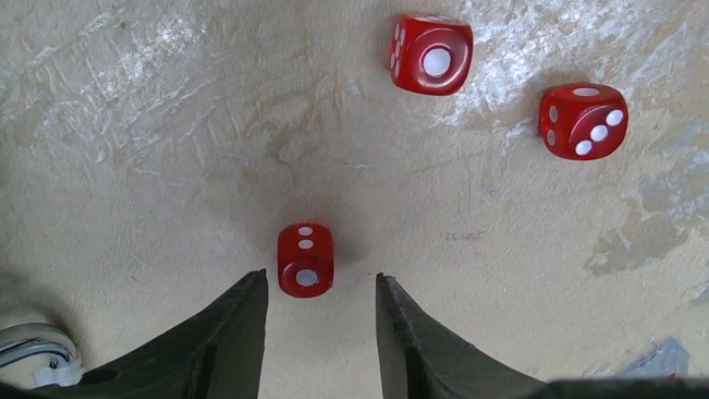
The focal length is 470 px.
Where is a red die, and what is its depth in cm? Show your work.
Position in the image: (432, 39)
Opposite edges: (424, 94), (437, 15)
Span in the image = sqrt((437 - 424)^2 + (94 - 15)^2) = 80 px
Physical span: about 1.9 cm
Depth = focal length * physical span / span in the image = 470 * 1.9 / 80 = 11.2 cm
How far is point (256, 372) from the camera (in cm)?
12.6
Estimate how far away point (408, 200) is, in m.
0.15
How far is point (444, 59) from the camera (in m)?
0.11
